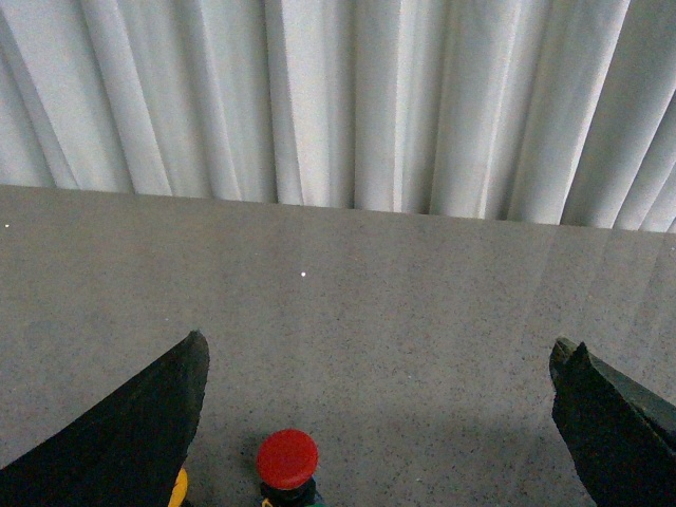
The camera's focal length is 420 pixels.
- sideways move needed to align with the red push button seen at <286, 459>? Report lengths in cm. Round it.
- It comes to 4 cm to the left.
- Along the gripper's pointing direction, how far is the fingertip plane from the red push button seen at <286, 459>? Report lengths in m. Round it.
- Approx. 0.08 m.
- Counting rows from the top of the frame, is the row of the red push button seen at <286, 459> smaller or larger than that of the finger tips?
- The row number is larger for the red push button seen at <286, 459>.
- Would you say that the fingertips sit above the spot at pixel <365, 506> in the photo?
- Yes.
